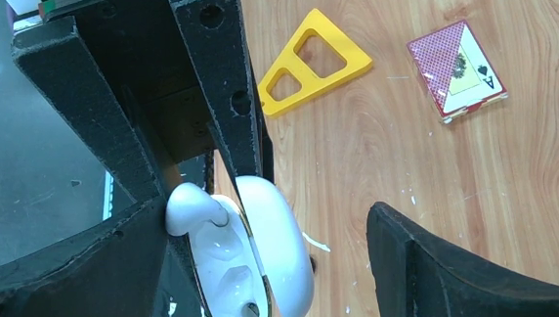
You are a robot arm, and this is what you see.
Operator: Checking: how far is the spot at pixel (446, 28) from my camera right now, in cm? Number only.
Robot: 42.8
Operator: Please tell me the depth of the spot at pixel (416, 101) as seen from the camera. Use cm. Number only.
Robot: 43.9
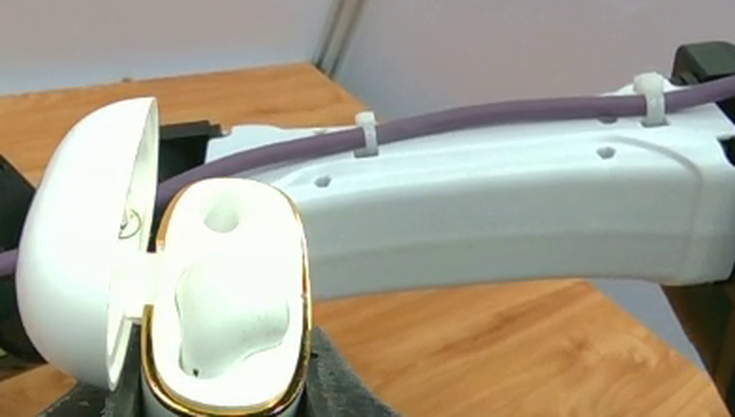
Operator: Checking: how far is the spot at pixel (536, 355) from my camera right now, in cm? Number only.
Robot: 73.7
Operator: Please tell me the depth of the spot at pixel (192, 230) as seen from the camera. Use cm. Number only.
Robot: 11.9
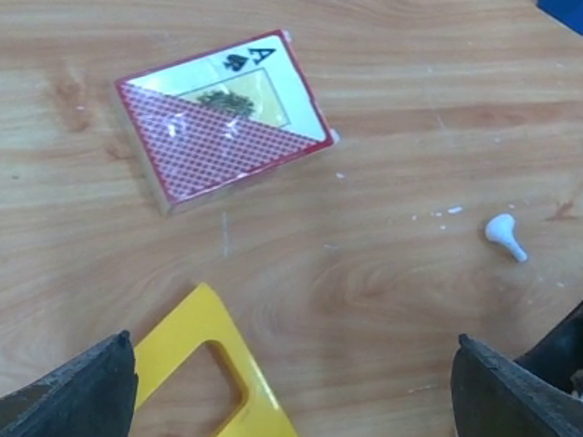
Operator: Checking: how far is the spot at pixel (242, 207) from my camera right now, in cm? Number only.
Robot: 32.5
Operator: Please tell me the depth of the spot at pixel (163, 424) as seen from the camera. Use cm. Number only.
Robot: 28.8
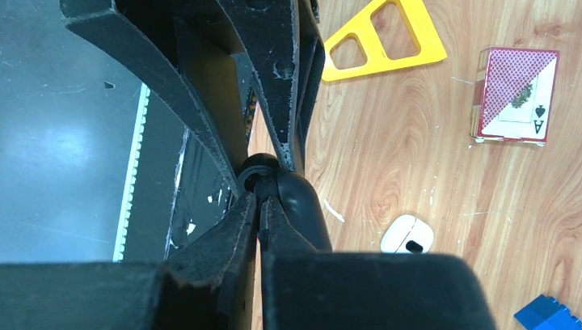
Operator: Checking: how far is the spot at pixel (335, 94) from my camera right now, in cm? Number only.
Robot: 38.5
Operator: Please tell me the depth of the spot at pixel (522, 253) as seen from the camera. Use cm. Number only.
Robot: 38.5
